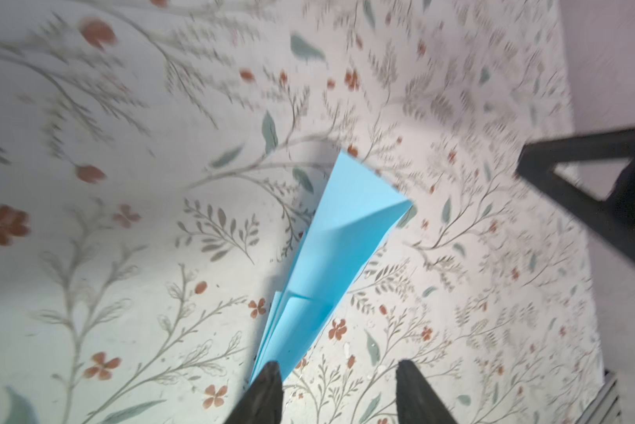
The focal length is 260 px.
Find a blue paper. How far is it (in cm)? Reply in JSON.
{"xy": [360, 210], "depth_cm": 22.4}
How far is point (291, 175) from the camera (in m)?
0.201
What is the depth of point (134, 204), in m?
0.152
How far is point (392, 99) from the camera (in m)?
0.259
